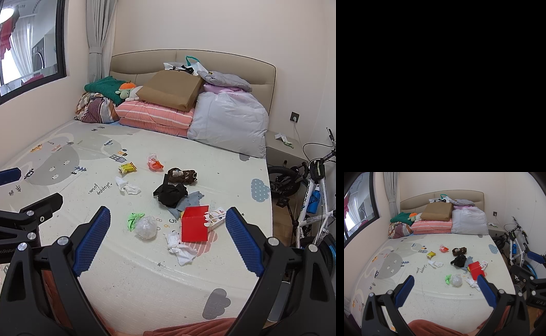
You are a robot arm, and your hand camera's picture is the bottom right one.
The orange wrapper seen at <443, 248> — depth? 713 mm
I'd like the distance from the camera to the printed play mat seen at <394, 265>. 656 mm
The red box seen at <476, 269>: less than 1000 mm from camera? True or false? true
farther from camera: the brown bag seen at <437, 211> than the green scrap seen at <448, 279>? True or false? true
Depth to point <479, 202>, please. 1042 mm
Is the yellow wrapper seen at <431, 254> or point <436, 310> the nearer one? point <436, 310>
